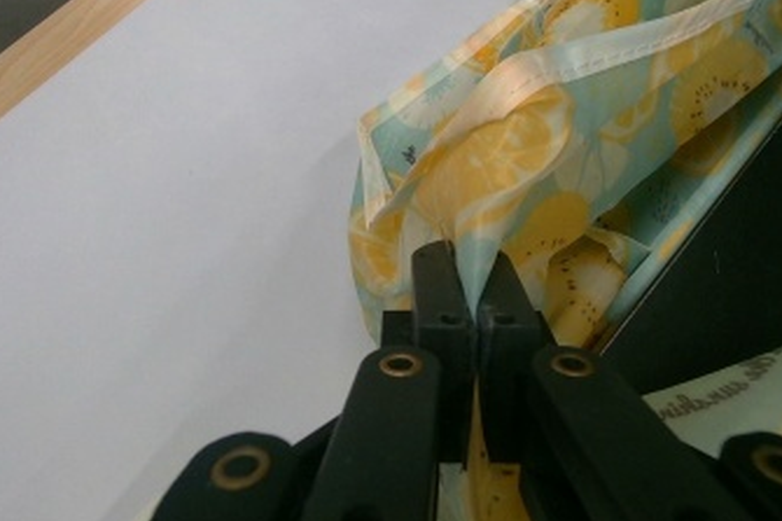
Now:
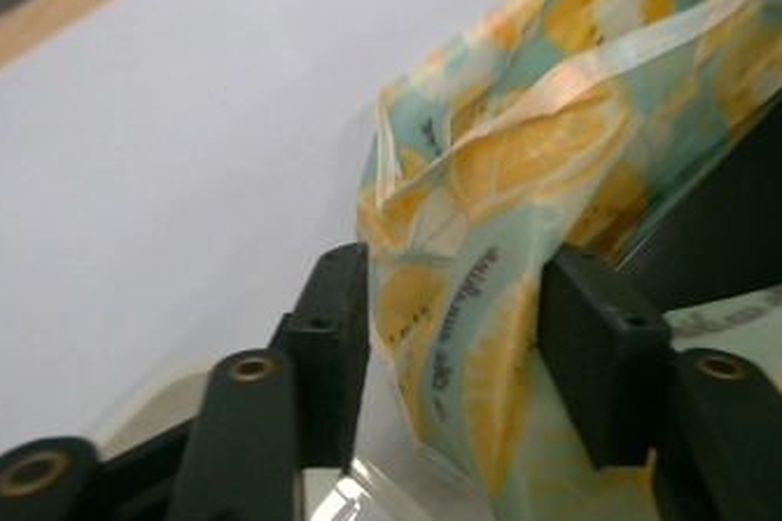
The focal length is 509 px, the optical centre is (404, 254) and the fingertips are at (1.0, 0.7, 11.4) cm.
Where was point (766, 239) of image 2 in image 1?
[744, 319]
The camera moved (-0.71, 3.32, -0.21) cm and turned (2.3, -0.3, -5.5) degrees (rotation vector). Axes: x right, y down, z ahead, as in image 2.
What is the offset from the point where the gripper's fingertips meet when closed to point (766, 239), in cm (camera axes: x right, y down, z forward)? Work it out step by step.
Match in image 1: (744, 319)
Lens distortion: small
Without the rotation = (744, 319) rotated by (-2.3, 0.3, 5.5) degrees = (741, 373)
Shift in y = 373 − 239 = 134 px
Pixels from centre = 373 − 254 = 119 px
Depth = (focal length × move down − pixels from centre × move ahead) ÷ shift = (509 × 3.32 − 119 × (-0.21)) ÷ 134 = (1689.88 − (-24.99)) ÷ 134 = 1714.87 ÷ 134 = 12.8 cm
Right of the camera = (x − centre x) × depth ÷ focal length = (766 − 404) × 12.8 ÷ 509 = 9.1 cm
Down from the camera = (y − centre y) × depth ÷ focal length = (239 − 254) × 12.8 ÷ 509 = -0.4 cm
From the fingertips = (right, down, depth) − fingertips = (9.1, -0.4, 12.8) − (1.0, 0.7, 11.4) = (8.1, -1.1, 1.4) cm
If I closed now, would that point be between the fingertips? no
